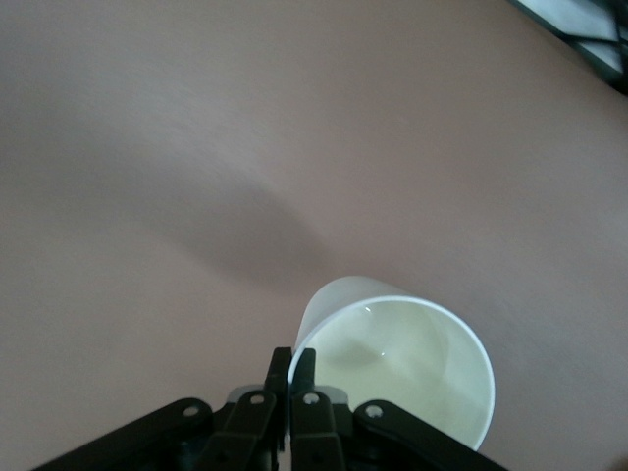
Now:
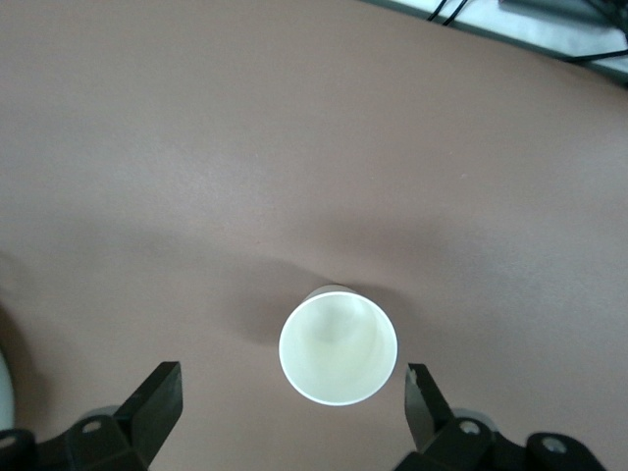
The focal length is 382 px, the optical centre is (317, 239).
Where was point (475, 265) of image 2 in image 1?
[389, 223]
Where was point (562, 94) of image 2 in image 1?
[537, 69]
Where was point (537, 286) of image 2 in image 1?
[448, 266]
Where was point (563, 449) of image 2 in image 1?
on the gripper
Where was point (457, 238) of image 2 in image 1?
[379, 189]
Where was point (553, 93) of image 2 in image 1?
[528, 65]
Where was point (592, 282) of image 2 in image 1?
[507, 280]
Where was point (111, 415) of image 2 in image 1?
on the gripper
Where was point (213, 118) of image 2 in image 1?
out of view
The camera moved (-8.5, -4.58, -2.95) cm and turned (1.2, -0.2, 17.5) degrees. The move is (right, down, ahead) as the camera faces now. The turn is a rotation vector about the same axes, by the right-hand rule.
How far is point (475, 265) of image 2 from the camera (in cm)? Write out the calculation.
Match in image 1: (389, 223)
Lens distortion: small
Without the rotation = (389, 223) rotated by (-1.2, 0.2, -17.5) degrees = (383, 210)
Disparity in x = 383 − 475 = -92 px
Pixels from centre = 383 − 317 = 66 px
Depth = (focal length × move right − pixels from centre × move ahead) ÷ disparity = (382 × (-8.5) − 66 × (-2.95)) ÷ (-92) = (-3247 − (-194.7)) ÷ (-92) = -3052.3 ÷ (-92) = 33.2 cm
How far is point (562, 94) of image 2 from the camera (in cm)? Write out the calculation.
Match in image 1: (537, 69)
Lens distortion: small
Without the rotation = (537, 69) rotated by (-1.2, 0.2, -17.5) degrees = (477, 20)
Disparity in x = 477 − 562 = -85 px
Pixels from centre = 477 − 317 = 160 px
Depth = (focal length × move right − pixels from centre × move ahead) ÷ disparity = (382 × (-8.5) − 160 × (-2.95)) ÷ (-85) = (-3247 − (-472)) ÷ (-85) = -2775 ÷ (-85) = 32.6 cm
